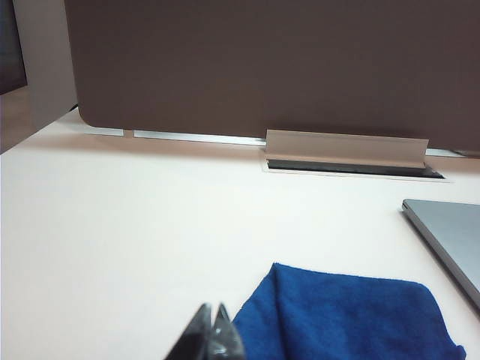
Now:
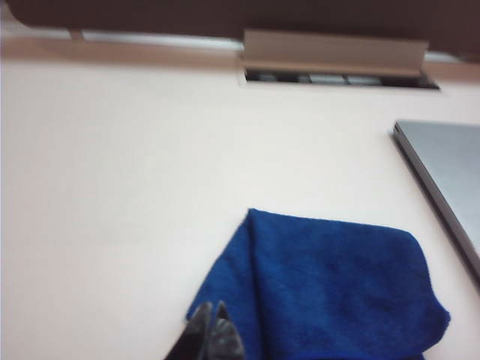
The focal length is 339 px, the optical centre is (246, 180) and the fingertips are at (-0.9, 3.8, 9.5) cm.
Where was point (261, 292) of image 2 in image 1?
[286, 329]
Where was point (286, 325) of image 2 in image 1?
[309, 353]
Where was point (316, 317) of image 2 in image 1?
[339, 353]
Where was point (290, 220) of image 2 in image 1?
[311, 274]
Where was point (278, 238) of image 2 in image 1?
[301, 287]
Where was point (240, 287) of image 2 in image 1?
[267, 327]
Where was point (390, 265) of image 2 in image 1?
[405, 309]
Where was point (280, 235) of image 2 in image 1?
[303, 285]
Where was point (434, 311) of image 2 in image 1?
[451, 353]
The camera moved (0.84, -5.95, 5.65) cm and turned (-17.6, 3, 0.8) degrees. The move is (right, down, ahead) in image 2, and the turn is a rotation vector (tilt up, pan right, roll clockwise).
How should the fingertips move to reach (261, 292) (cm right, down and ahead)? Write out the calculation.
In image 1: (286, 329)
Lens distortion: small
With the camera's turn undone = (286, 329) rotated by (17.6, -3, -0.8) degrees = (267, 216)
Disparity in y = 216 - 292 = -76 px
Pixels from centre = 216 - 180 = 36 px
Depth = (focal length · move down - pixels from centre · move ahead) / disparity = (339 · (-5.95) - 36 · 5.65) / (-76) = (-2017.05 - 203.4) / (-76) = -2220.45 / (-76) = 29.2 cm
Right of the camera = (x - centre x) · depth / focal length = (261 - 246) · 29.2 / 339 = 1.3 cm
Down from the camera = (y - centre y) · depth / focal length = (292 - 180) · 29.2 / 339 = 9.6 cm
From the fingertips = (right, down, depth) - fingertips = (1.3, 9.6, 29.2) - (-0.9, 3.8, 9.5) = (2.2, 5.8, 19.7) cm
Between the fingers? no
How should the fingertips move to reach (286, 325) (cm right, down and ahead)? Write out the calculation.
In image 1: (309, 353)
Lens distortion: small
With the camera's turn undone = (309, 353) rotated by (17.6, -3, -0.8) degrees = (287, 235)
Disparity in y = 235 - 325 = -90 px
Pixels from centre = 235 - 180 = 55 px
Depth = (focal length · move down - pixels from centre · move ahead) / disparity = (339 · (-5.95) - 55 · 5.65) / (-90) = (-2017.05 - 310.75) / (-90) = -2327.8 / (-90) = 25.9 cm
Right of the camera ≈ 3.0 cm
Down from the camera ≈ 10.9 cm
From the fingertips = (right, down, depth) - fingertips = (3.0, 10.9, 25.9) - (-0.9, 3.8, 9.5) = (3.9, 7.1, 16.4) cm
Between the fingers? no
